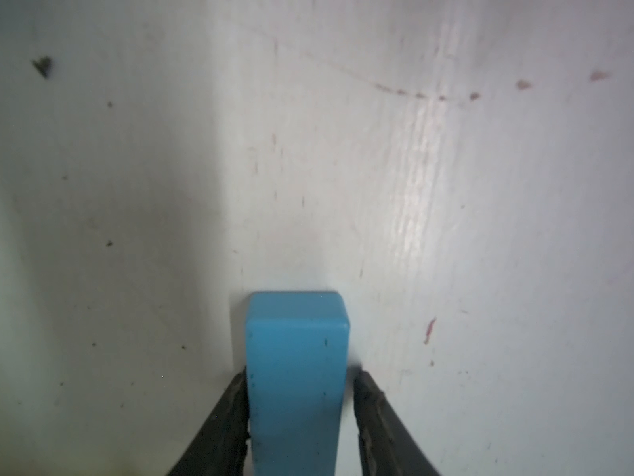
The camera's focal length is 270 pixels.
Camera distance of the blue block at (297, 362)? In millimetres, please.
76mm.

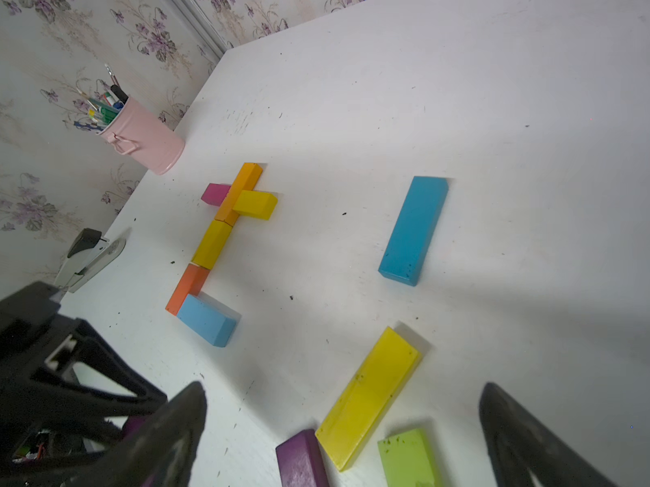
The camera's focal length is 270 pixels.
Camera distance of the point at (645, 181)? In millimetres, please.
168mm.

